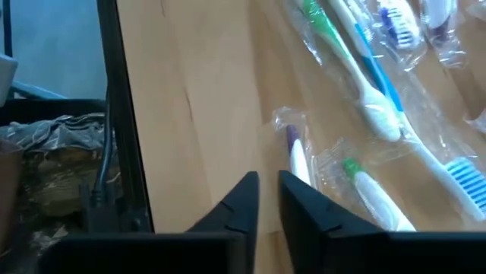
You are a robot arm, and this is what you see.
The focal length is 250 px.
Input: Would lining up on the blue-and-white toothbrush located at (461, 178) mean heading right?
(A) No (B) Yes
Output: (B)
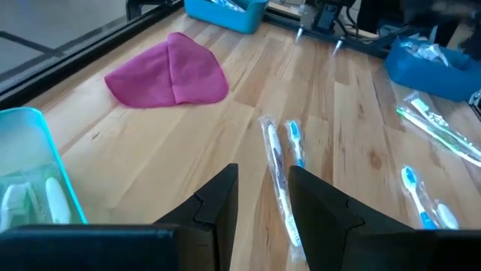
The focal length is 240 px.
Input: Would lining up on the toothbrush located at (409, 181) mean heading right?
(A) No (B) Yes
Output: (B)
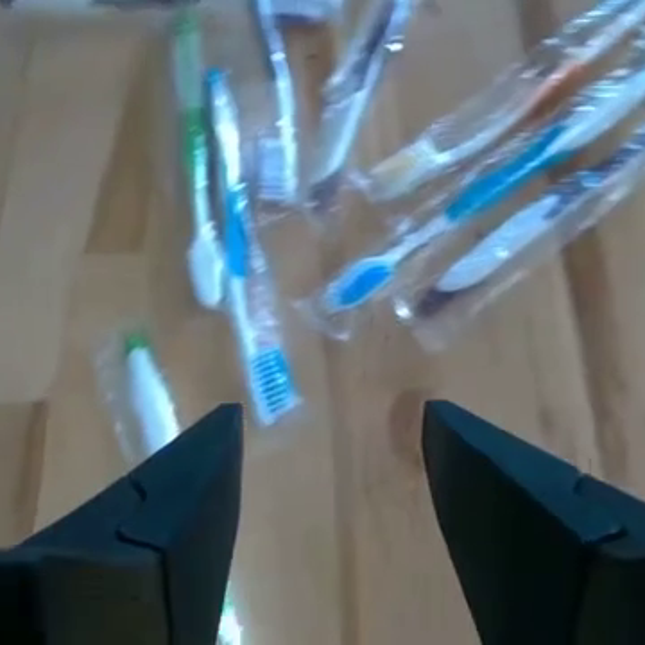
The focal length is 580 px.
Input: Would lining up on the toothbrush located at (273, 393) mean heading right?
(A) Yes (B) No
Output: (B)
